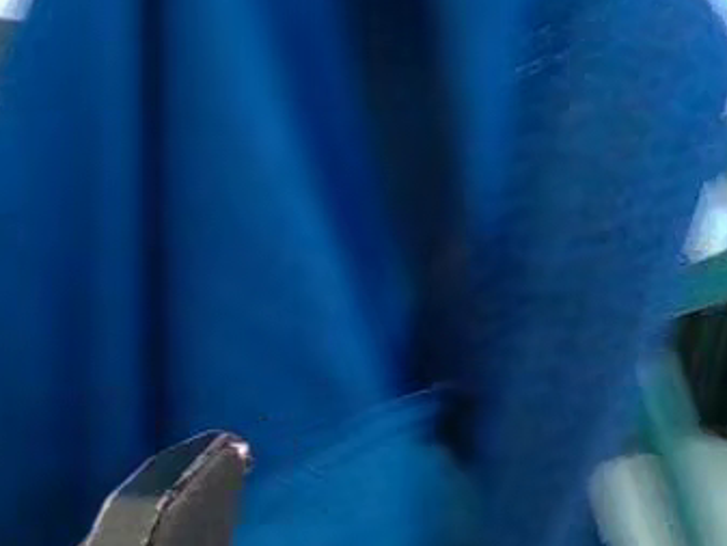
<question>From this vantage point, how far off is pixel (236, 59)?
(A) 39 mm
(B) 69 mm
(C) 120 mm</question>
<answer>C</answer>
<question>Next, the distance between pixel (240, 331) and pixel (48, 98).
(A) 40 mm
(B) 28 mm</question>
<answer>A</answer>
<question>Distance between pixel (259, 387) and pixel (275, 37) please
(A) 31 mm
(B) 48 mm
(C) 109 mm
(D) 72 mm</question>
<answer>B</answer>
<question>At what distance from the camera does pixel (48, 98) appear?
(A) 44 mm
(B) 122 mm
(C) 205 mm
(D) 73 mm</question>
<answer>B</answer>
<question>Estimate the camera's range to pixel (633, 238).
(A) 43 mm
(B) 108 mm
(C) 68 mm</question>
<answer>B</answer>
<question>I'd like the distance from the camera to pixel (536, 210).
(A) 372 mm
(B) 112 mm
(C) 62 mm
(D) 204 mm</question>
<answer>B</answer>
